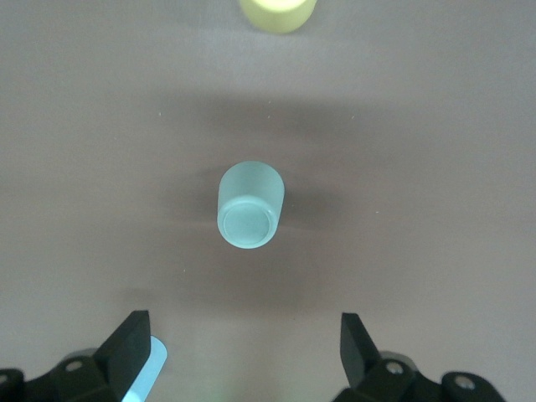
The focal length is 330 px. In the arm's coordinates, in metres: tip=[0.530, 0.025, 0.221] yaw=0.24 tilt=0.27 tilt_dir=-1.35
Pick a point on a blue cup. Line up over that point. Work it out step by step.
Blue cup: at (252, 188)
Spot straight below the gripper: (257, 207)
Error right in the picture: about -0.005 m
Error up in the picture: about 0.012 m
Picture right, in the arm's axes = (cos(yaw), sin(yaw)) = (cos(0.24), sin(0.24)) = (0.971, 0.238)
Picture up, in the arm's axes = (-sin(yaw), cos(yaw)) = (-0.238, 0.971)
Move = error right * picture right + error up * picture up = -0.005 * (0.971, 0.238) + 0.012 * (-0.238, 0.971) = (-0.008, 0.010) m
Target = tip + move = (0.530, 0.025) + (-0.008, 0.010) = (0.522, 0.035) m
Distance to move = sqrt((-0.008)^2 + 0.010^2) = 0.013 m
Lined up before the move (within 0.02 m)? 0.013 < 0.02, so yes
